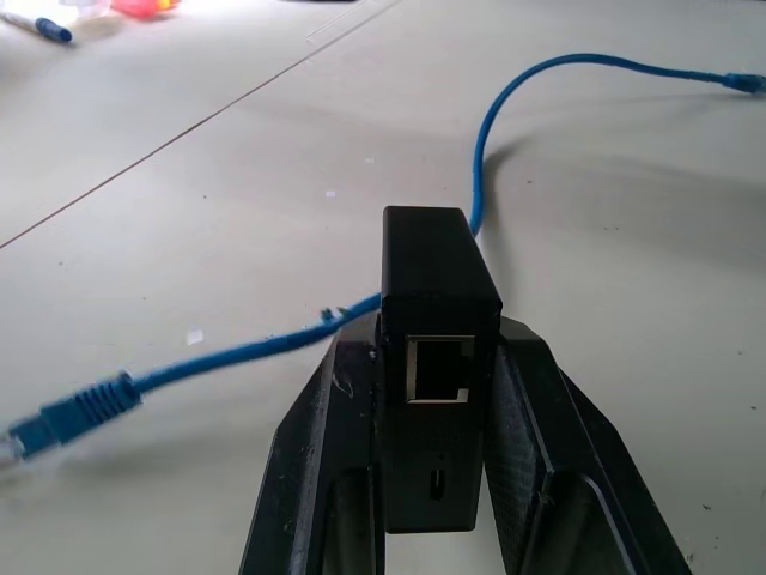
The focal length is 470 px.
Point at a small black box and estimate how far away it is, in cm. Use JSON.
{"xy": [439, 310], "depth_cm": 7.7}
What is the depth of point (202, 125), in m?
0.271
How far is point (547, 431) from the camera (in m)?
0.063
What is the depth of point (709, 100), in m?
0.282
